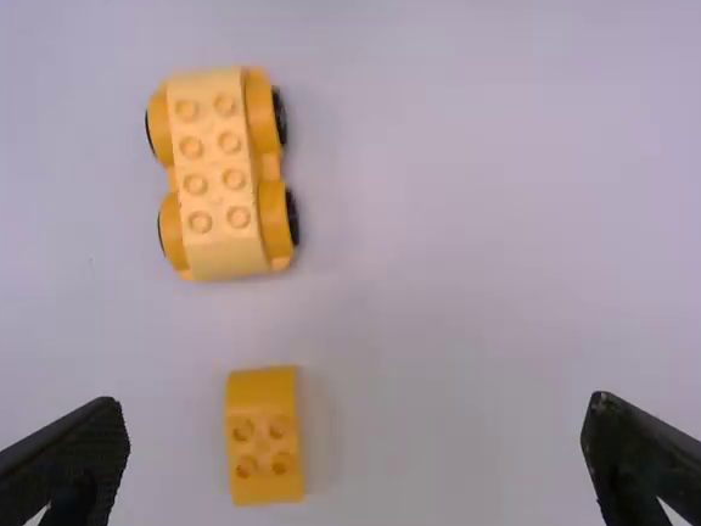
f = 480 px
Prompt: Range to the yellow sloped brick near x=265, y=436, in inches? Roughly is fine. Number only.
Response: 8

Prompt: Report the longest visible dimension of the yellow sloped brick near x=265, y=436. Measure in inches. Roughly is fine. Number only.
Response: 2

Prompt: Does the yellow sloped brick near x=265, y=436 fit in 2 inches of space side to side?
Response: yes

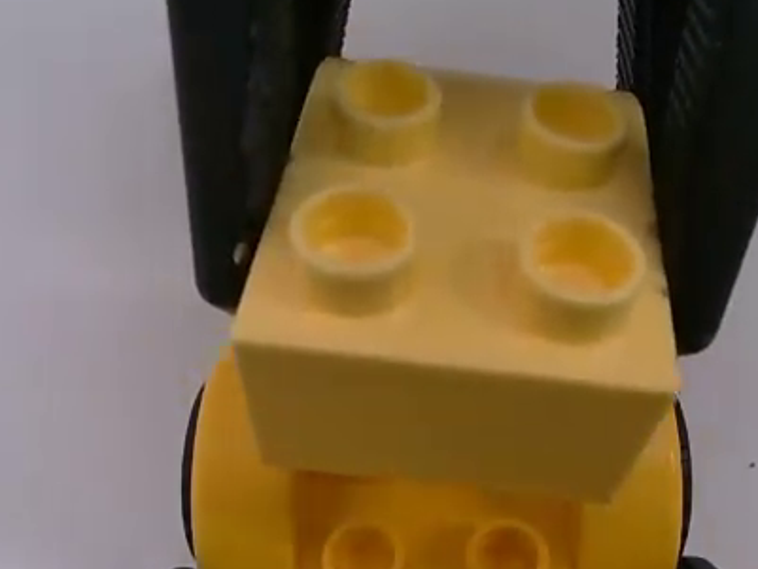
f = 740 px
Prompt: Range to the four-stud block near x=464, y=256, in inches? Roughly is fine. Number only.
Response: 2

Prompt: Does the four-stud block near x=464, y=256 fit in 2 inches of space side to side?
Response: yes

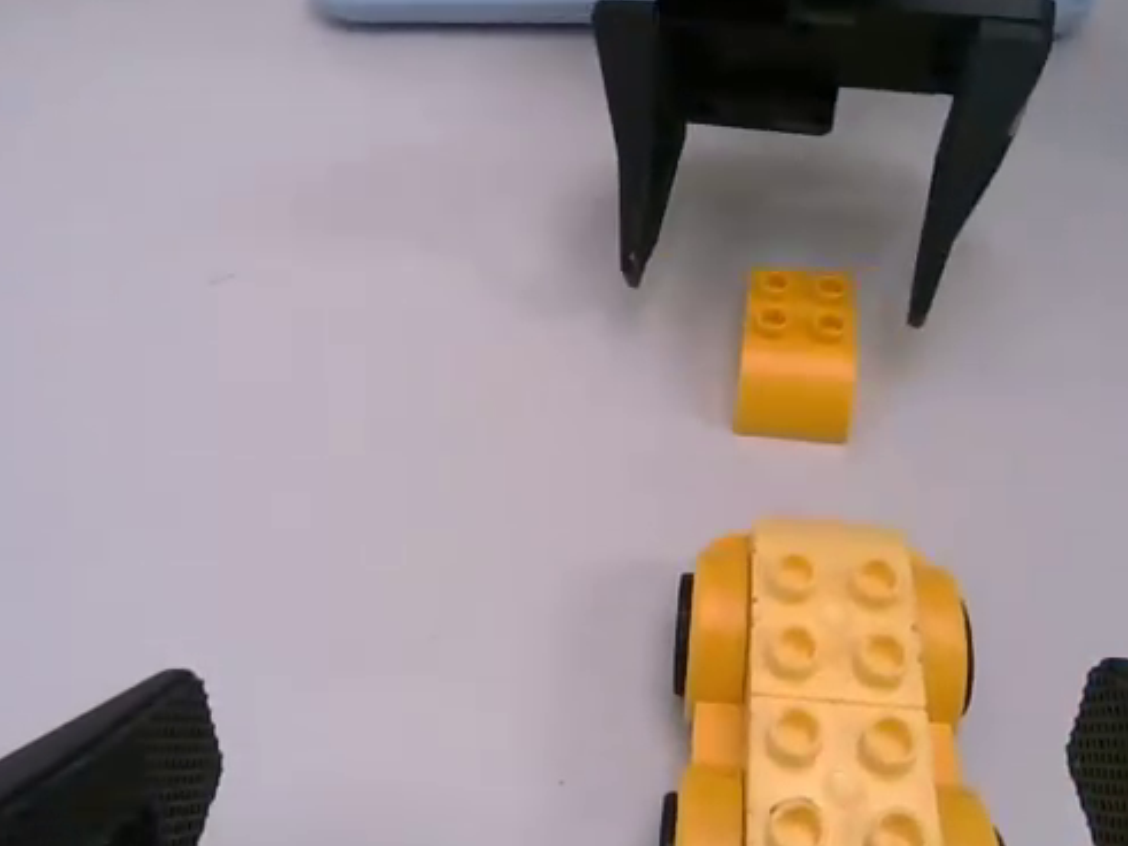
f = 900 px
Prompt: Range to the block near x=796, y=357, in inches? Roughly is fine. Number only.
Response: 10

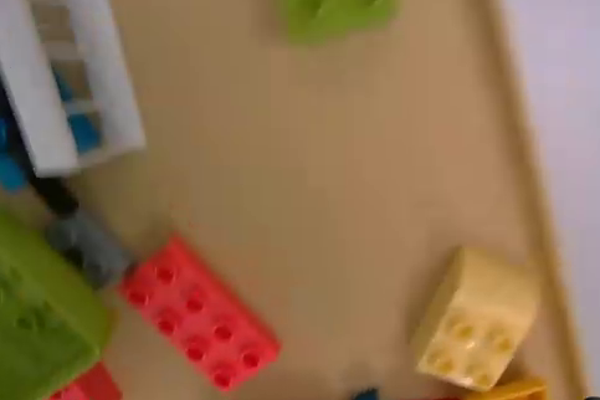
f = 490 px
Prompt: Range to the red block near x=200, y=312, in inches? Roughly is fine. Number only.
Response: 8

